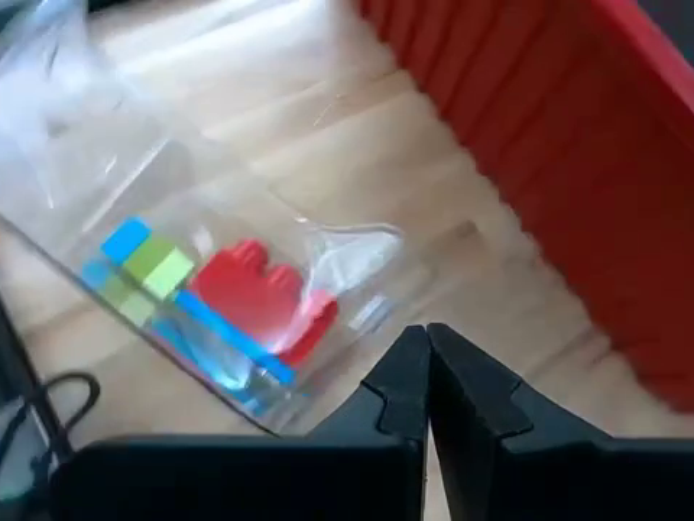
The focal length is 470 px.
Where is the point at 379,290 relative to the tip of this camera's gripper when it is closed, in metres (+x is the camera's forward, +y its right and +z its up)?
(0.261, 0.007, -0.003)

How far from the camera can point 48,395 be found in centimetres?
32.6

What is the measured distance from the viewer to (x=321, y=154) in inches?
15.70

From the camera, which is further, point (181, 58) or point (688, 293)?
point (181, 58)

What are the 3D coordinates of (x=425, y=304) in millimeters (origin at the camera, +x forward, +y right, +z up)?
(369, 63, -35)

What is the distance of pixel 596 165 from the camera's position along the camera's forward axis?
28.4cm

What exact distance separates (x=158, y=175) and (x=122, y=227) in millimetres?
55

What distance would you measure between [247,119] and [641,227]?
12.22 inches

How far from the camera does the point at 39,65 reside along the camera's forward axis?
0.400 metres

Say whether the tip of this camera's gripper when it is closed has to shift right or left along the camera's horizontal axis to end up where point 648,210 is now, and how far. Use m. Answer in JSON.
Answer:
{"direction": "right", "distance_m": 0.162}

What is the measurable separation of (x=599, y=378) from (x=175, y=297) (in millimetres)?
335

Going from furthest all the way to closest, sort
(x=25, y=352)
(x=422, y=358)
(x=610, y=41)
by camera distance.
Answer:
(x=25, y=352)
(x=610, y=41)
(x=422, y=358)

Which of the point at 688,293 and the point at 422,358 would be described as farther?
the point at 688,293

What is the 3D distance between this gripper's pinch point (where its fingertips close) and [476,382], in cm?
3.7

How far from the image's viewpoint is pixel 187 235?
37.1 centimetres

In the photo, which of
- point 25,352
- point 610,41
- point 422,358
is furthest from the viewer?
point 25,352

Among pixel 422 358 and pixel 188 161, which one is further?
pixel 188 161

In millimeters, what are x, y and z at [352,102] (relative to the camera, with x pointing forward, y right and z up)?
(416, 5, 140)

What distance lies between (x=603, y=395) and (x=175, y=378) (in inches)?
12.90

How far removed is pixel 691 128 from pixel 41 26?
1.574 ft

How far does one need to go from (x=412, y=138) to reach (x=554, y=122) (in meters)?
0.139

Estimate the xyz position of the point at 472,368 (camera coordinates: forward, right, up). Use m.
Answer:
(0.077, 0.021, -0.018)

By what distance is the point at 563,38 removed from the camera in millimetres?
257

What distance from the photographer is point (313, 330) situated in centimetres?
35.6

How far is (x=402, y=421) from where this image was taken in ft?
0.201

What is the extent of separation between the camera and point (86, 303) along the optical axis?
0.350 m

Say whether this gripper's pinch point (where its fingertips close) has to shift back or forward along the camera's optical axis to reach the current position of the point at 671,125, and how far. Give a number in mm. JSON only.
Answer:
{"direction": "forward", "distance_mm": 113}
